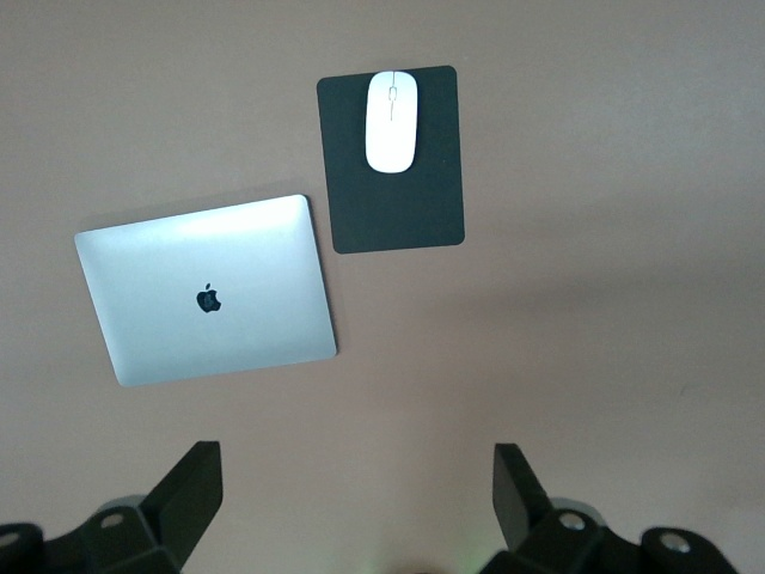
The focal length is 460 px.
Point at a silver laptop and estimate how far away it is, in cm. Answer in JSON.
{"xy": [213, 292], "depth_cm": 59.3}
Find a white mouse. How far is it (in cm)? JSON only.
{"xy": [391, 98], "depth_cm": 51.9}
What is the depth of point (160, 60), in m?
0.545
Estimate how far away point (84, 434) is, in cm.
64.9
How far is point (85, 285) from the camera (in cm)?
60.4
